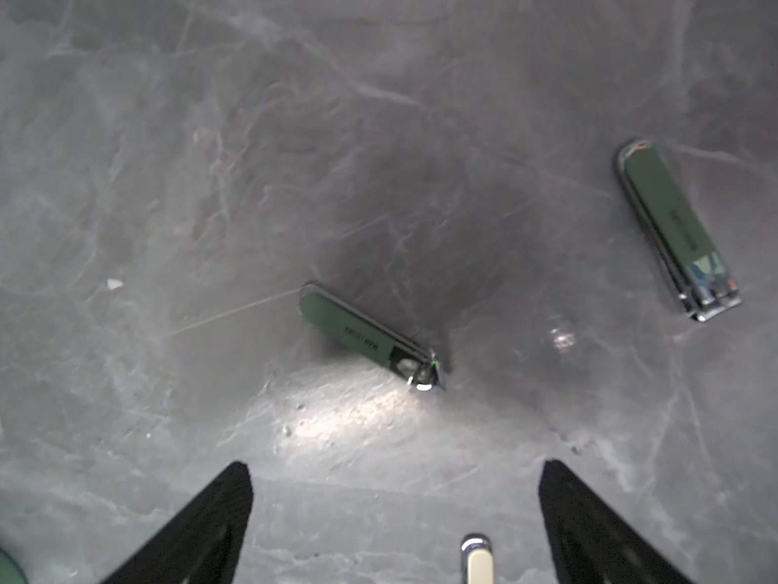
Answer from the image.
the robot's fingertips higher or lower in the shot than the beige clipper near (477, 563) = higher
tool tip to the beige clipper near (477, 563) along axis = 1.5 cm
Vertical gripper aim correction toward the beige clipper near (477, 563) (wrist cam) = down
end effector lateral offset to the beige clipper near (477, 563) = right: 4.1 cm
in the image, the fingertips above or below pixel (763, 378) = below
